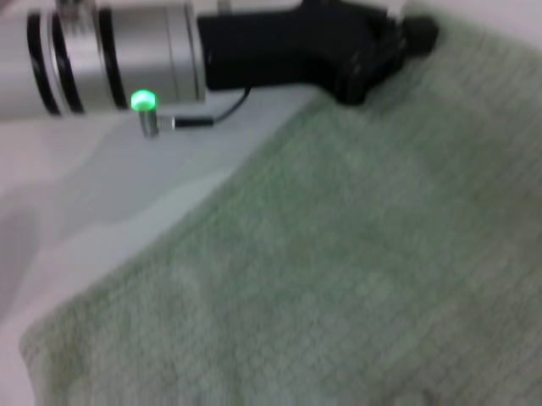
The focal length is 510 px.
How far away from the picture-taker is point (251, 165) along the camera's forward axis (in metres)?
0.330

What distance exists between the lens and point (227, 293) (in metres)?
0.296

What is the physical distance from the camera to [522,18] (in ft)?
0.983

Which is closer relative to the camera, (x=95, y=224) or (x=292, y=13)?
(x=292, y=13)

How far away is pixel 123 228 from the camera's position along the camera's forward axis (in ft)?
1.146

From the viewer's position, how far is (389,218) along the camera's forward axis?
0.279m

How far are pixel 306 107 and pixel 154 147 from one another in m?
0.117

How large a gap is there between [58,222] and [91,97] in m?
0.155

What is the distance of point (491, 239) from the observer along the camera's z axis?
25.4cm

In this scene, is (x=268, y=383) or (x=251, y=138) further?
(x=251, y=138)

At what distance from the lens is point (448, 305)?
248 mm

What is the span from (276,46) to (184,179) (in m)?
0.120

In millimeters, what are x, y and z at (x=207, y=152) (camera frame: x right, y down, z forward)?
(-47, -35, 351)

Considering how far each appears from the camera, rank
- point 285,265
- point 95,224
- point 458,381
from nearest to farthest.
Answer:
point 458,381 → point 285,265 → point 95,224

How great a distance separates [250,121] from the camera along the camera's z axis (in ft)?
1.145

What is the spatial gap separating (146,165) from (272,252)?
0.128 metres

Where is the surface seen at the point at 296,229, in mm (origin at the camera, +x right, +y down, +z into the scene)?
(12, 15, 297)

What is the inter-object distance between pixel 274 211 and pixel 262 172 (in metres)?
0.030

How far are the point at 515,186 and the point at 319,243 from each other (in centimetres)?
10.4

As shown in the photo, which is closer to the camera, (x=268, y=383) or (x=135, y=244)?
(x=268, y=383)

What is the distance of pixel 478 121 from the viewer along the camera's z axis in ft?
0.931

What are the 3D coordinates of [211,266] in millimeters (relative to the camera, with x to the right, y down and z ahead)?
(-39, 38, 308)

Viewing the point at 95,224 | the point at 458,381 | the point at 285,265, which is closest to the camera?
the point at 458,381
